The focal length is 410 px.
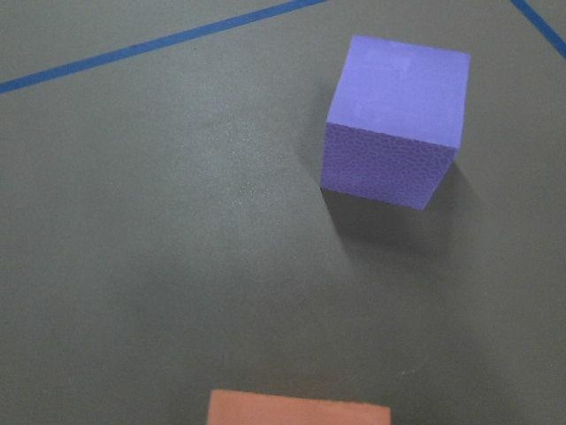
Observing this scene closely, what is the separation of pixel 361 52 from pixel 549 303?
6.29 inches

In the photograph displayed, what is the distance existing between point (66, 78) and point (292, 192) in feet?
0.598

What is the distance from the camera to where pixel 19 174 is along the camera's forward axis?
25.0 cm

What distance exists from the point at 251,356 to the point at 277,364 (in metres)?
0.013

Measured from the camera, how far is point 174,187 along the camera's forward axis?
0.800ft

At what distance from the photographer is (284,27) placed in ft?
0.988

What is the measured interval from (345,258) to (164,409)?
0.116 metres

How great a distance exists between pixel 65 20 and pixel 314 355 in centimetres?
30.3

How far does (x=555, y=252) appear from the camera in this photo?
0.723 feet

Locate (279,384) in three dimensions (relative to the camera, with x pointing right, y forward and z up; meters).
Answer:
(-0.002, 0.194, -0.083)

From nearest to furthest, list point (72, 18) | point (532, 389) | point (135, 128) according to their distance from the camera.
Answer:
point (532, 389)
point (135, 128)
point (72, 18)

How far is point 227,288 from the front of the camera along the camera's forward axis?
216 millimetres

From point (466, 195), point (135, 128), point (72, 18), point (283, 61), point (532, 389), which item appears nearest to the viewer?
point (532, 389)

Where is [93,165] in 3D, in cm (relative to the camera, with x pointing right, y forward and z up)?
(-11.7, 25.2, 2.8)

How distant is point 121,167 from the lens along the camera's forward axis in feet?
0.822

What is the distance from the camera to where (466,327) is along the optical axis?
0.204 meters

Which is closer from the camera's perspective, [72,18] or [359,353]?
[359,353]

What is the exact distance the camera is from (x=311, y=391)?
0.632 feet

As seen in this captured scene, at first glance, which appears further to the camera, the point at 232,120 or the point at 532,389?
the point at 232,120

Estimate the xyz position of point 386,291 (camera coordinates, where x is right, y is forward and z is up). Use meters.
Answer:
(0.054, 0.213, -0.042)

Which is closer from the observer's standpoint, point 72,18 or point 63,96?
point 63,96

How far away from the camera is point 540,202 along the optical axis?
234mm

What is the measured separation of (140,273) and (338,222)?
112 mm
